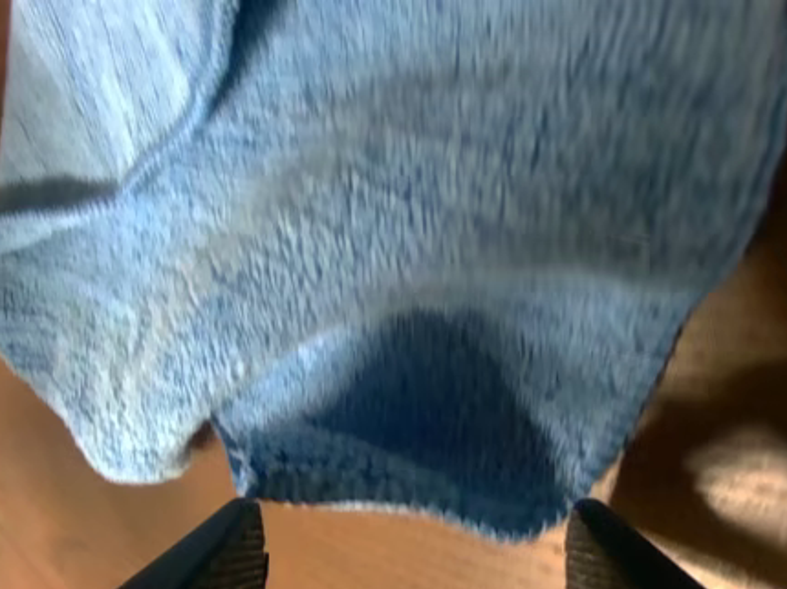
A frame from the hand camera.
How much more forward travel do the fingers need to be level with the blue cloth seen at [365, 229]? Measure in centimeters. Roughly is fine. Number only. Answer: 3
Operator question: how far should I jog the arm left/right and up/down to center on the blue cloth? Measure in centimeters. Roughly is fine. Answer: 1 to the left and 4 up
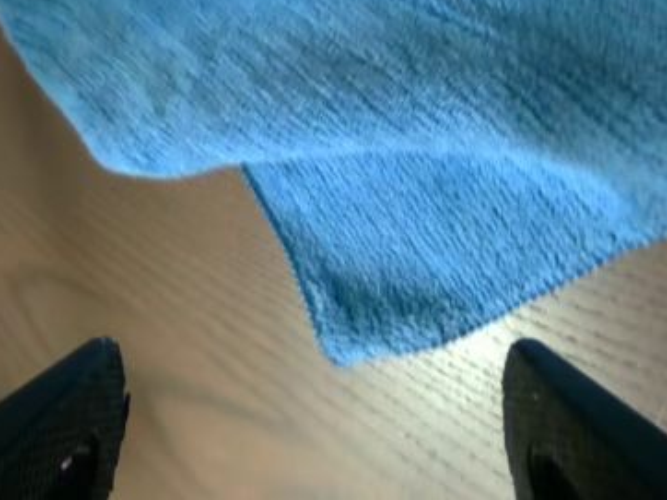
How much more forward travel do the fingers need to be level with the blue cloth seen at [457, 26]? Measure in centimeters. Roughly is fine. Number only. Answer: 8
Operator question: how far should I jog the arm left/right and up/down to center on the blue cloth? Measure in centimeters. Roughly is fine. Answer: 4 to the right and 4 up
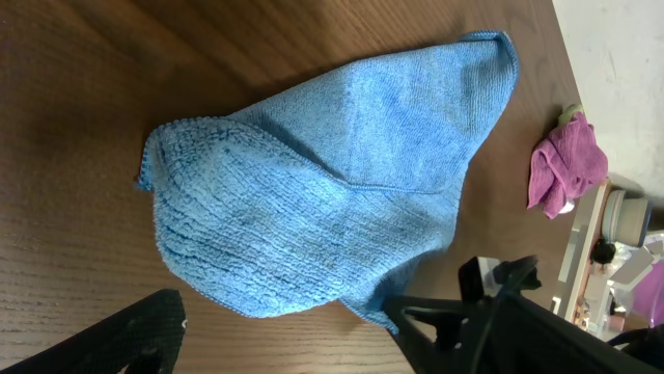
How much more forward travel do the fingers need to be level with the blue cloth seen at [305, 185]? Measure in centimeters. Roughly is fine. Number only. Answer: 11
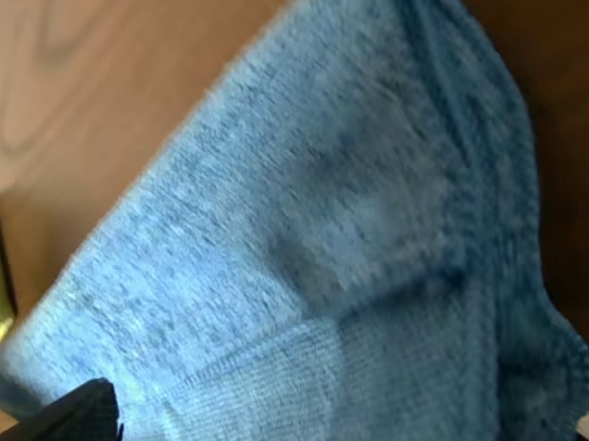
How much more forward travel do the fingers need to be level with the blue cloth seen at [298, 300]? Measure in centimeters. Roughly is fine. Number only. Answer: 3
